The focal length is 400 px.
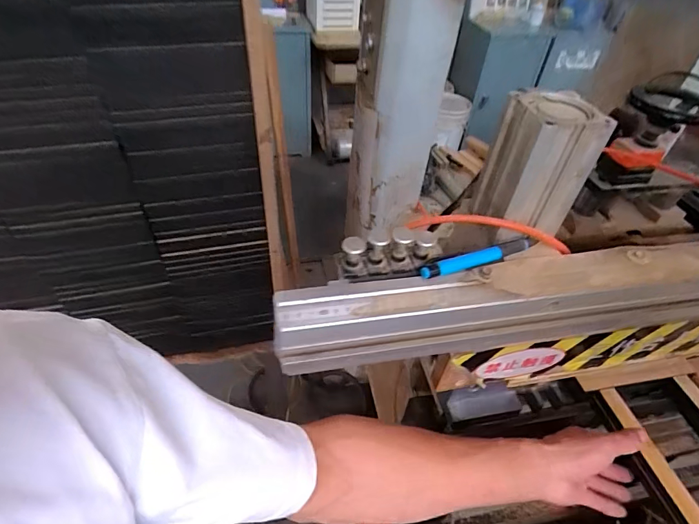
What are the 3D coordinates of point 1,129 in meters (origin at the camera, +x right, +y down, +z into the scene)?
(-0.450, -0.172, 0.519)

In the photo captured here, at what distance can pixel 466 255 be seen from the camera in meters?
0.355

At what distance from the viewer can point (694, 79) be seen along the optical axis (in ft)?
2.936

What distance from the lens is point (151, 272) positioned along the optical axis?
2.427ft

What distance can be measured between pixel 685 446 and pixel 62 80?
1.148m

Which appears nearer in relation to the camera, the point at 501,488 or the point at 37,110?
the point at 501,488

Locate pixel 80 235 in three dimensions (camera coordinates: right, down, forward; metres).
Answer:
(-0.435, -0.042, 0.648)

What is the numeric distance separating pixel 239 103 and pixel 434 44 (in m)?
0.360

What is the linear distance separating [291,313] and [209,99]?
15.55 inches

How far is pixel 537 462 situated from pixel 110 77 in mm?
671

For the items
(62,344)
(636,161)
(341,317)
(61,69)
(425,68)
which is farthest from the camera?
(425,68)

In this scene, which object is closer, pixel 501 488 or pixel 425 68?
pixel 501 488

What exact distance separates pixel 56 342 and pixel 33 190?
506 millimetres

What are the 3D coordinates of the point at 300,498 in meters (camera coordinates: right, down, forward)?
(-0.037, 0.179, 0.304)

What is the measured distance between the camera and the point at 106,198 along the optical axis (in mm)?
622

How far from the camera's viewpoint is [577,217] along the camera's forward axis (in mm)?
733

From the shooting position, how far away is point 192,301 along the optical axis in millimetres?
825

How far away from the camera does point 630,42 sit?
1020 mm

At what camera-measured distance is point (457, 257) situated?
35.2 centimetres

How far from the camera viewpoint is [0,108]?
50.2 cm

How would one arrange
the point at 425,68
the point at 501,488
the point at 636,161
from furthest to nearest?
the point at 425,68
the point at 636,161
the point at 501,488

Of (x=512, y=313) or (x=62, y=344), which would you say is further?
(x=512, y=313)

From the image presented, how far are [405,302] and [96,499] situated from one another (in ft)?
0.777
